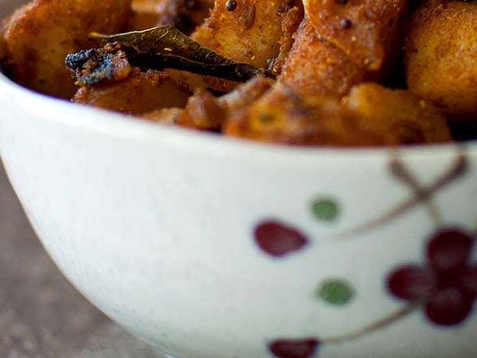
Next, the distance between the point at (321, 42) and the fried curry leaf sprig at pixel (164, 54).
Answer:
About 3.3 cm.
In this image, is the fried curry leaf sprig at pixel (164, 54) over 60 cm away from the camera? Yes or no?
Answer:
No.
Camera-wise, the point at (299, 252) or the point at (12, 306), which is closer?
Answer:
The point at (299, 252).
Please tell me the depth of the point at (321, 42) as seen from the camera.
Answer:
About 33.5 cm.
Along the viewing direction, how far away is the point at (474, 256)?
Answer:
About 30.4 cm.
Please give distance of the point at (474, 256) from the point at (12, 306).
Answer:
About 13.1 cm.
